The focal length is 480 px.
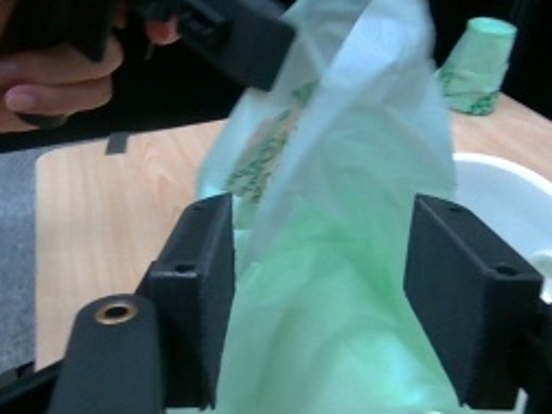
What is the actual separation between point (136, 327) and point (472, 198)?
205 mm

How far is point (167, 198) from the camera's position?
46.0cm

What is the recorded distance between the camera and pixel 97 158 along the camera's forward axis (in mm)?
514

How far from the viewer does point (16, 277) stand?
120.7 centimetres

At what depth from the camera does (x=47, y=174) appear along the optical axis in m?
0.490

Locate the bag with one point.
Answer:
(349, 93)

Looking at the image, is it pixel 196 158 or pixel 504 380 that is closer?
pixel 504 380

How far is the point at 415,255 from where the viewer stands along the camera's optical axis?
0.334ft

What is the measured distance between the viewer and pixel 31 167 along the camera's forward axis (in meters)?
1.609

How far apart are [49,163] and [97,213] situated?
0.115 metres

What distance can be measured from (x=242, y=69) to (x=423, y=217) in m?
0.077

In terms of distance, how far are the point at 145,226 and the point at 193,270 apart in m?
0.366

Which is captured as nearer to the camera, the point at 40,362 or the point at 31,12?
the point at 31,12

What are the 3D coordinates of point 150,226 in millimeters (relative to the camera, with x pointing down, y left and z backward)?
(18, 113, -426)

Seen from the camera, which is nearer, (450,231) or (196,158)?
(450,231)

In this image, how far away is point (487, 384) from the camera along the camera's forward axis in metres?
0.077

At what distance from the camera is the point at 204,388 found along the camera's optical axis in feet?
0.259

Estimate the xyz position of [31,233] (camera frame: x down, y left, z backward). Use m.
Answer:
(0.075, 0.696, -1.346)
